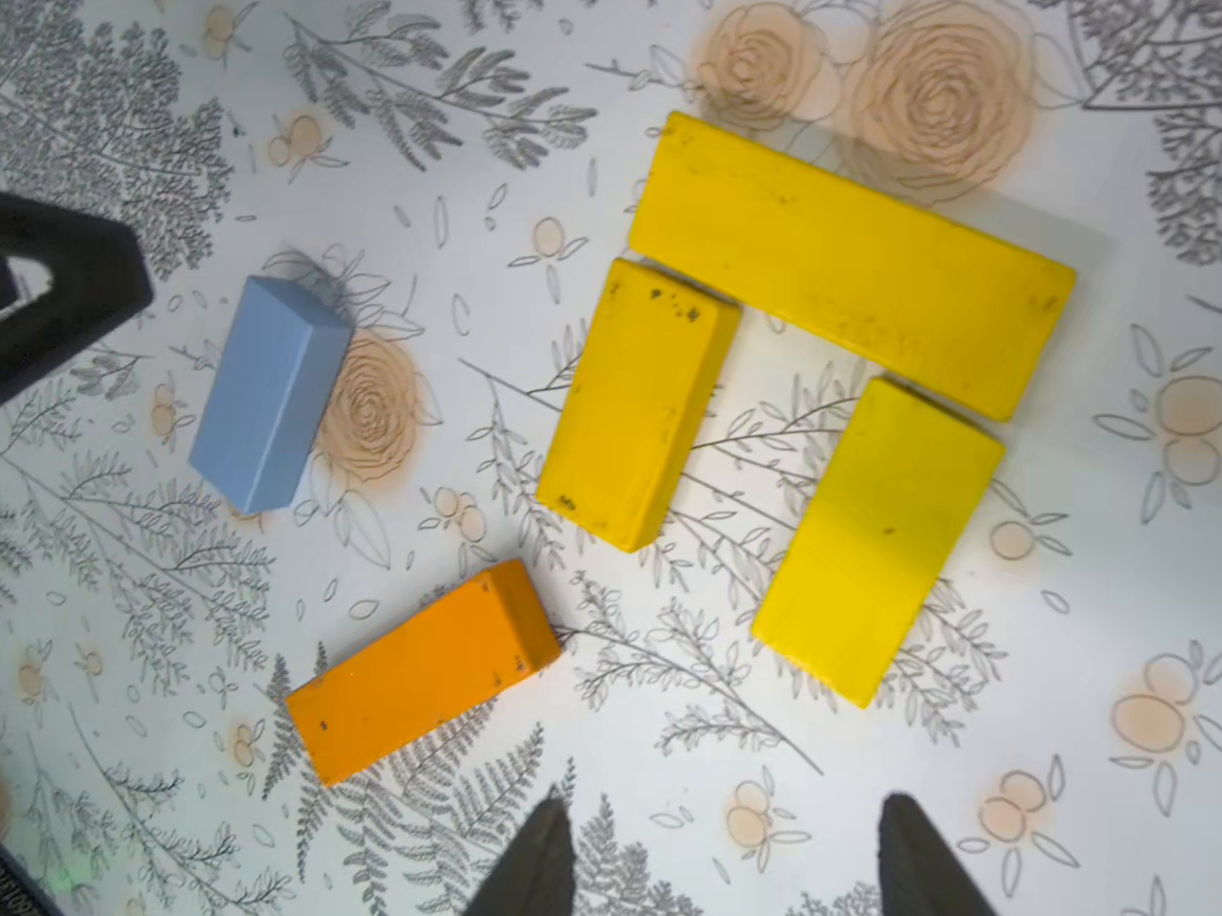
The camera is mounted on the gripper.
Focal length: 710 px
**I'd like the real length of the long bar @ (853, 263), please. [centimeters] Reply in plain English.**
close to 8.9 centimeters

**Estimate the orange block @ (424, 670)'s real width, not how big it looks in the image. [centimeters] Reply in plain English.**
I'd say 2.7 centimeters.

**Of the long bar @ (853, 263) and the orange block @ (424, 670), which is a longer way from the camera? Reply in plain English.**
It's the orange block.

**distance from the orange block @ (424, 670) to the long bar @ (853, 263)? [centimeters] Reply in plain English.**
Approximately 14.8 centimeters.

